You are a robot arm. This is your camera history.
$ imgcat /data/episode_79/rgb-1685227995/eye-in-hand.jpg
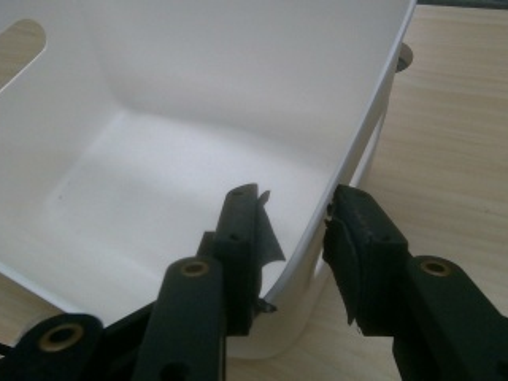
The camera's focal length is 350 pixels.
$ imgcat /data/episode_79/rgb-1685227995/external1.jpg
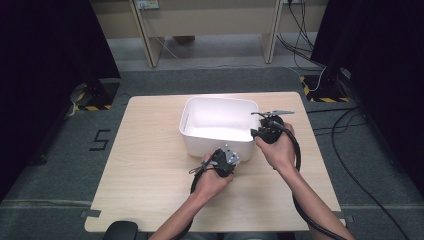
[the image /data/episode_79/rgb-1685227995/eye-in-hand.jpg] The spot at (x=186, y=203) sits 0.269 m from the camera.
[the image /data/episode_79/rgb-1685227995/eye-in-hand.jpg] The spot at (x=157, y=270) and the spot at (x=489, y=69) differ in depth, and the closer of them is the spot at (x=157, y=270).
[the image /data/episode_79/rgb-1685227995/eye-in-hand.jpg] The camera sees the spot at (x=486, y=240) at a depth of 0.222 m.
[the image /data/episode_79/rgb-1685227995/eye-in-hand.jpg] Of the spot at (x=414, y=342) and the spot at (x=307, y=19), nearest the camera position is the spot at (x=414, y=342).
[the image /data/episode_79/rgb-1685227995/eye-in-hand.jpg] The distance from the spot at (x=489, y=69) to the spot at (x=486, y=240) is 0.161 m.
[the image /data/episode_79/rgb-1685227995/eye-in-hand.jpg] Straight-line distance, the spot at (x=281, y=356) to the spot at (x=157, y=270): 0.103 m.
